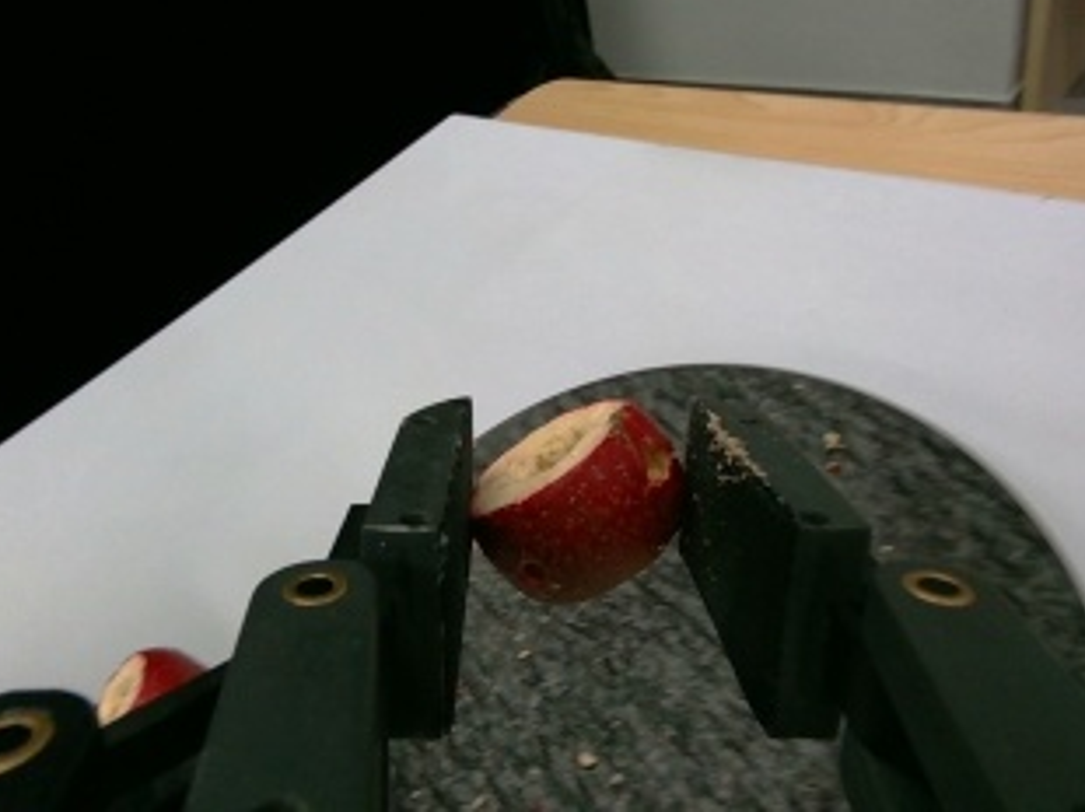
Tell me how wide the fruit at column 575, row 498 is. Reply in plain English. Probably around 2.7 cm.
